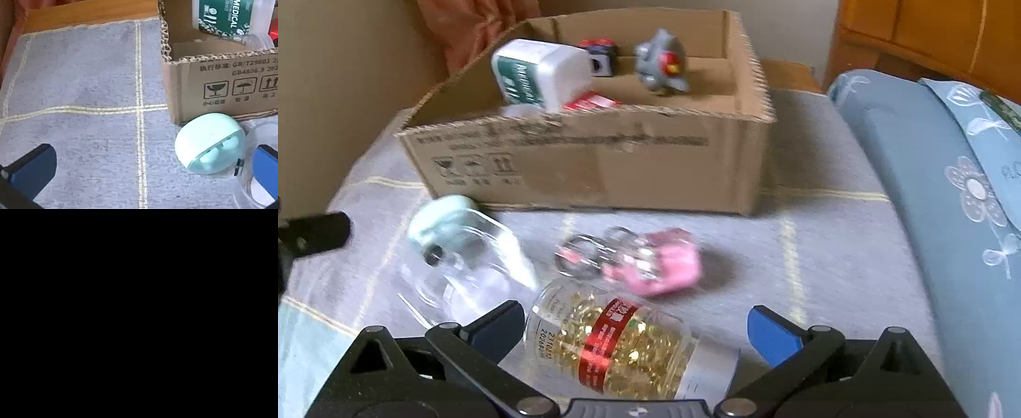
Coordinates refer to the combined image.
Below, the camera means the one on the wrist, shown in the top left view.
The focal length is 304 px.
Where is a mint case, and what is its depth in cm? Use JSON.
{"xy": [209, 143], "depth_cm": 23.3}
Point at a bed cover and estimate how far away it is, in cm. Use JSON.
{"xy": [85, 87], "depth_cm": 31.2}
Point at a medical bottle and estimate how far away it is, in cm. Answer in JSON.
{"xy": [230, 3], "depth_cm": 28.6}
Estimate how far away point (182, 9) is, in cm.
38.7
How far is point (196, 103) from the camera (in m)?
0.252
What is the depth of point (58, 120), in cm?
28.3
